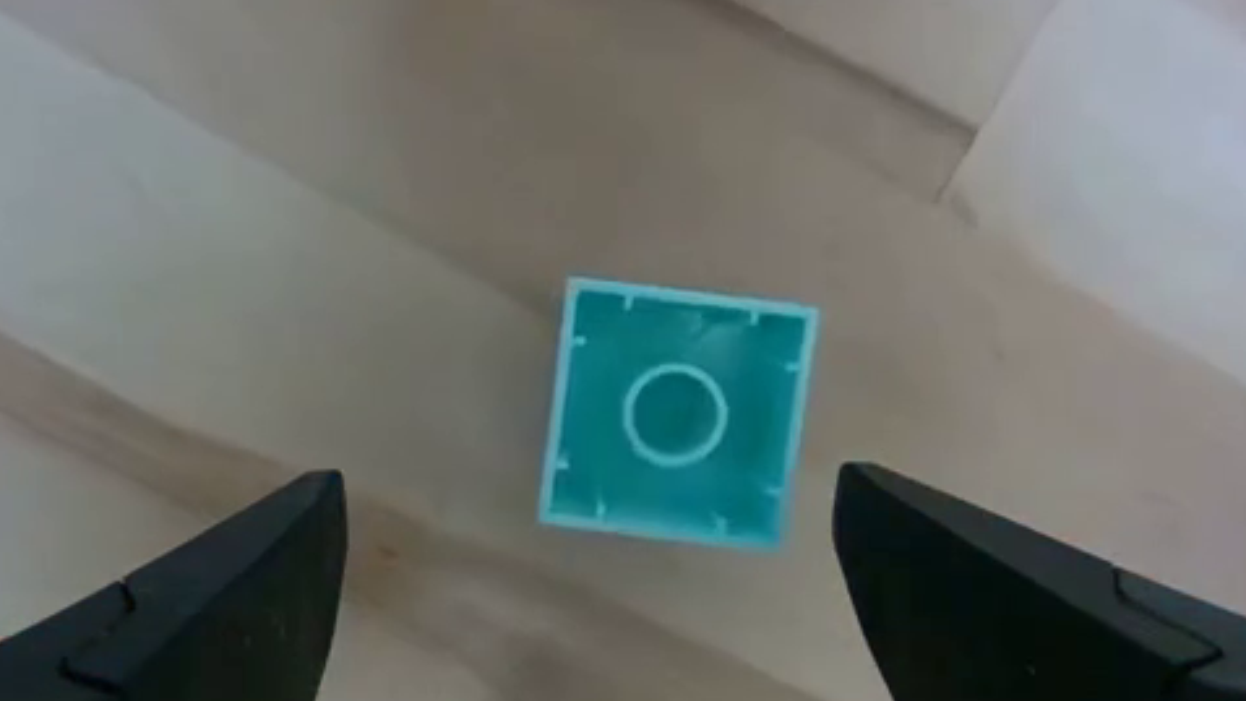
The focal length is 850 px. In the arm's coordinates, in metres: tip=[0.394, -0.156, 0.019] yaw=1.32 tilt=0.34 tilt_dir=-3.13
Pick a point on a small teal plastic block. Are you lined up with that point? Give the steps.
Small teal plastic block: pixel (681, 360)
Spot straight below the gripper: (611, 513)
Error right in the image ≈ 0.009 m
Error up in the image ≈ 0.020 m
Image right, in the arm's axes = (cos(yaw), sin(yaw)) = (cos(1.32), sin(1.32)) = (0.248, 0.969)
Image up, in the arm's axes = (-sin(yaw), cos(yaw)) = (-0.969, 0.248)
Move = error right * image right + error up * image up = 0.009 * (0.248, 0.969) + 0.020 * (-0.969, 0.248) = (-0.017, 0.014) m
Target = tip + move = (0.394, -0.156) + (-0.017, 0.014) = (0.377, -0.142) m
Length of the move = sqrt((-0.017)^2 + 0.014^2) = 0.022 m
Lined up (within 0.02 m)? 0.022 >= 0.02, so no
